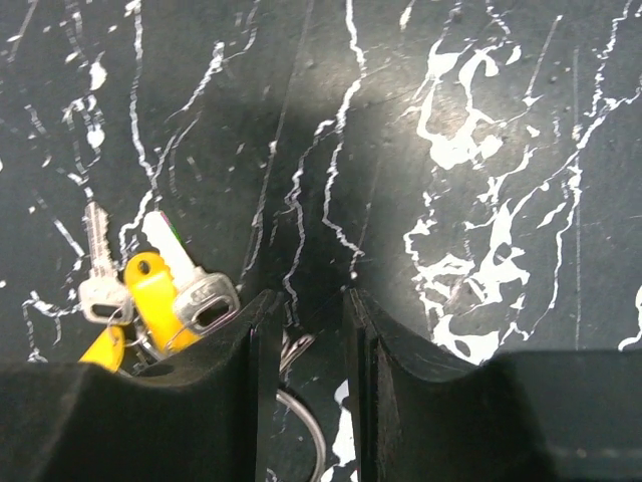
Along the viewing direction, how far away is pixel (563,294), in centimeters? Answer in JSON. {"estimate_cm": 15.6}
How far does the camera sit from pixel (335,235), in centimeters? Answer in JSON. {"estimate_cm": 15.5}
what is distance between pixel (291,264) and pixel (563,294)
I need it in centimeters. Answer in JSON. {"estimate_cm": 10.9}
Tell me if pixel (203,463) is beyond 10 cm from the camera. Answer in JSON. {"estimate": false}
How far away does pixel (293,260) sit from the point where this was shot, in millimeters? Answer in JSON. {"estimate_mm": 159}
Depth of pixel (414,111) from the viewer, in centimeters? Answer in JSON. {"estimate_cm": 14.1}
